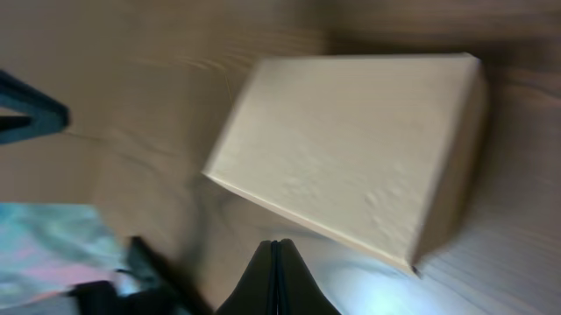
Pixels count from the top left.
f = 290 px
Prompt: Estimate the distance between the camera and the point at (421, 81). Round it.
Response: About 7 inches

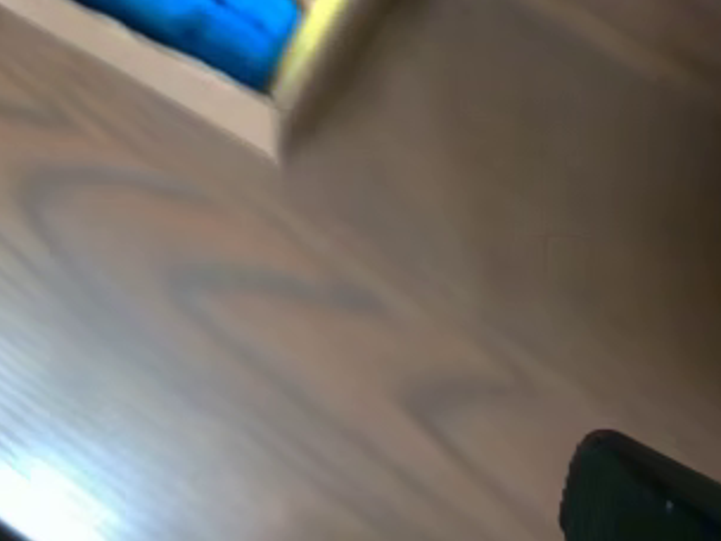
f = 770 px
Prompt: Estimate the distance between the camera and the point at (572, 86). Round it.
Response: About 17 inches

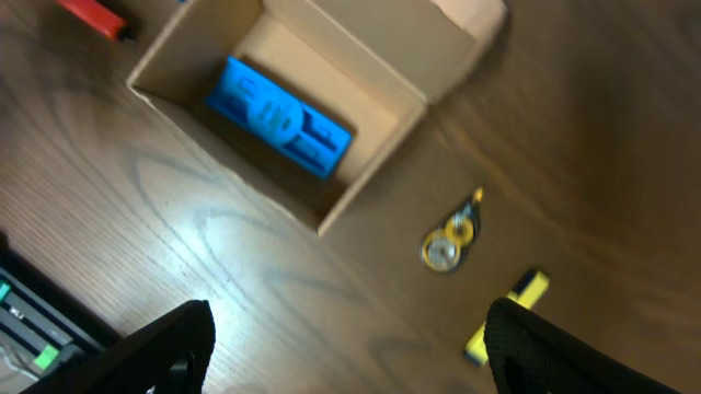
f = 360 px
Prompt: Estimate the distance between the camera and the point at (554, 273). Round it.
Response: About 15 inches

